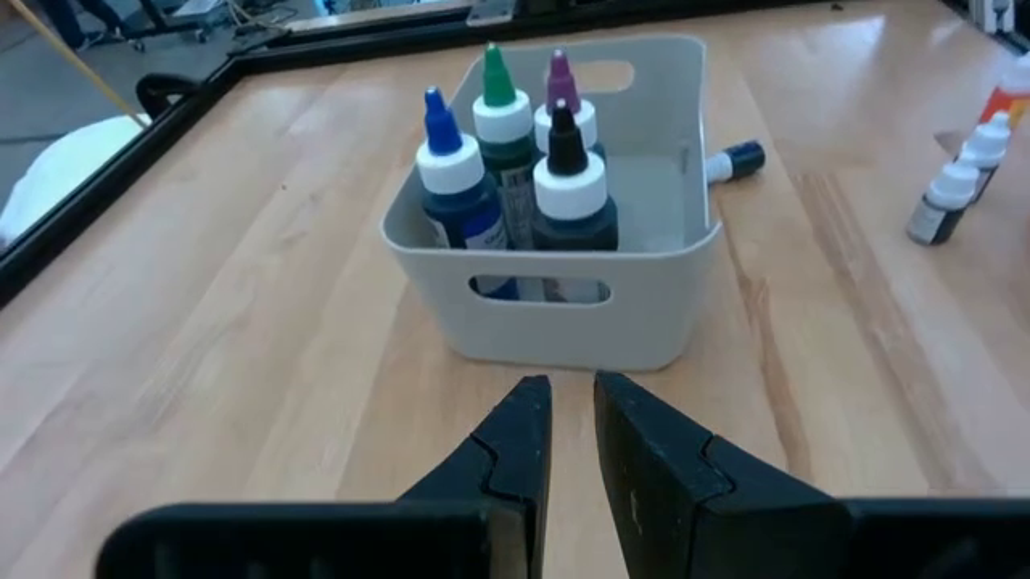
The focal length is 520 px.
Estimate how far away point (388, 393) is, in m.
0.259
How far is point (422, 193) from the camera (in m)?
0.226
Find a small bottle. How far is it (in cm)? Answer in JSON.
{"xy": [945, 200], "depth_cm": 25.1}
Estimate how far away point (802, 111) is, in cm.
37.4
